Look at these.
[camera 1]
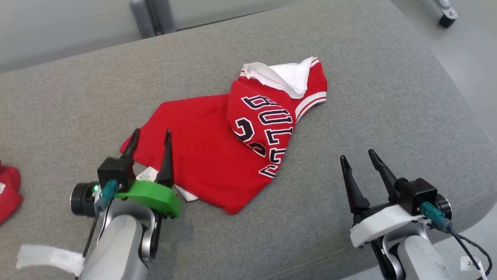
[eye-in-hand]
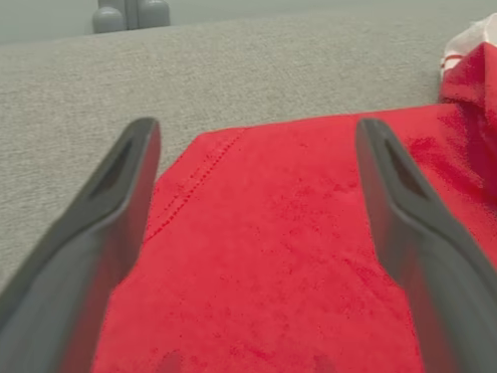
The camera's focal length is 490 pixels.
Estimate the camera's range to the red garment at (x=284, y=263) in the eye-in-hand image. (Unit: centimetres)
19 cm.

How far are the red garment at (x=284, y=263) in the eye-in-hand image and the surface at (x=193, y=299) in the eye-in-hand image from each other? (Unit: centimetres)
4 cm.

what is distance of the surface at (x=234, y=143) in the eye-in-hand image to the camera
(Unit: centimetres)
22 cm.

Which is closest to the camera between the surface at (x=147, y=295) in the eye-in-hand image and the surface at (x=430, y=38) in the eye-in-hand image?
The surface at (x=147, y=295) in the eye-in-hand image.

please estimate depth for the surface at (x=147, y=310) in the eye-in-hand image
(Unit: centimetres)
17 cm.

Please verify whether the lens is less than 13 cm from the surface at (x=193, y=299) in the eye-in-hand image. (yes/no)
No.

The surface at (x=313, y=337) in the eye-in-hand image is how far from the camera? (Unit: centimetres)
17 cm.

